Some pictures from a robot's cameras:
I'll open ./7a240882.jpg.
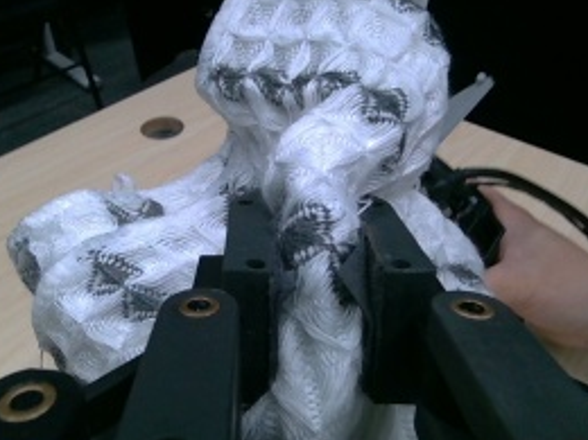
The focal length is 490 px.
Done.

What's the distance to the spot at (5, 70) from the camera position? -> About 185.7 centimeters.
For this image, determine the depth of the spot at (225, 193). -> Around 11.8 centimeters.
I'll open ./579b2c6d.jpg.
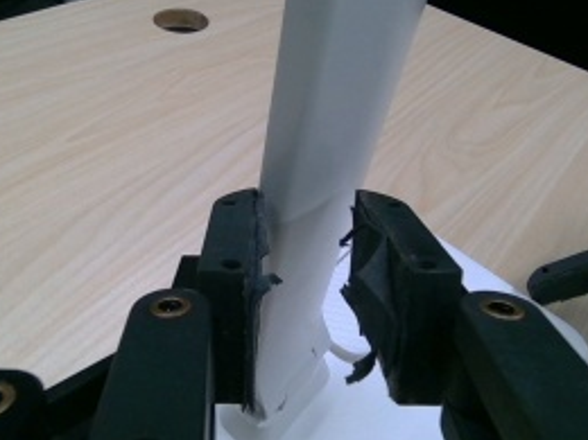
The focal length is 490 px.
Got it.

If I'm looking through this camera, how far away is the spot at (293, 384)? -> Depth: 17.5 centimeters.
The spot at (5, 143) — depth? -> 28.6 centimeters from the camera.
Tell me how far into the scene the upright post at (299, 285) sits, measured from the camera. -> It's roughly 13.5 centimeters from the lens.
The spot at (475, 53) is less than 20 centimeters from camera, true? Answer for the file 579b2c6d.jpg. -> Nope.
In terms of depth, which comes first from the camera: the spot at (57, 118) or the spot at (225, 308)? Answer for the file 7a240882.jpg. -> I'd say the spot at (225, 308).
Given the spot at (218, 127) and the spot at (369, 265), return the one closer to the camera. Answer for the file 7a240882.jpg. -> The nearer one is the spot at (369, 265).
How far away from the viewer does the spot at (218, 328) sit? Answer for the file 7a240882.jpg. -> That's 6.6 centimeters.
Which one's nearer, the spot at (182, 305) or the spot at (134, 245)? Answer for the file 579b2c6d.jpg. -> The spot at (182, 305) is closer to the camera.
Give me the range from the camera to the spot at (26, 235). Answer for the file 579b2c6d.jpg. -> 24.2 centimeters from the camera.
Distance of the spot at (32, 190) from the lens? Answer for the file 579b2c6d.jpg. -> Approximately 26.4 centimeters.
